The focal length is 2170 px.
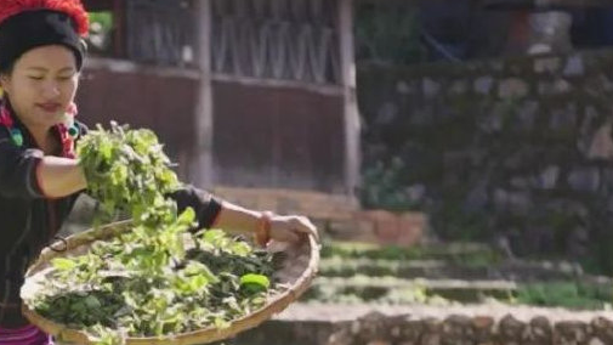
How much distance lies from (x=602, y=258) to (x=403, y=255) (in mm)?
2870

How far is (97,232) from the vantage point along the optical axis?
6708 mm

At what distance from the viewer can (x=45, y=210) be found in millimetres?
6214

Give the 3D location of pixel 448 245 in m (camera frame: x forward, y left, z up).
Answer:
(16.79, -1.10, -0.57)

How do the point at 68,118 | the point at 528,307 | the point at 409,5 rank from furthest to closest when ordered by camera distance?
the point at 409,5 > the point at 528,307 > the point at 68,118

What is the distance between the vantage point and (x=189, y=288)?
20.4ft

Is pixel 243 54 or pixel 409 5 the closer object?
pixel 243 54

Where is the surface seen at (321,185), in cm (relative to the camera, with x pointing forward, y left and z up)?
(1813, -12, -11)

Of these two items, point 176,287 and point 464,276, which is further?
point 464,276

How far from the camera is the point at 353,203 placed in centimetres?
1806

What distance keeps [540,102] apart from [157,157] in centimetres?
1309

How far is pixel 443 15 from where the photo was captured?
2172cm

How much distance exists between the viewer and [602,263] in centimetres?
1793

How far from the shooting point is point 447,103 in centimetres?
1921

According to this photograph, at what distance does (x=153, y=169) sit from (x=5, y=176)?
42cm

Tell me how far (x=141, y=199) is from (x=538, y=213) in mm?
12745

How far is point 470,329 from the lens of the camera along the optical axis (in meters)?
10.9

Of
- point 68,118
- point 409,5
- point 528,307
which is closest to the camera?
point 68,118

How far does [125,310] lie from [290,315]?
6.45 m

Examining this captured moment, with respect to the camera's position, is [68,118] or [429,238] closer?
[68,118]

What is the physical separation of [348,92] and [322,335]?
6.13 meters

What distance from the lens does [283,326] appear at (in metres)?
12.4

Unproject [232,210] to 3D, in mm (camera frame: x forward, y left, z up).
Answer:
(6465, 221, -114)
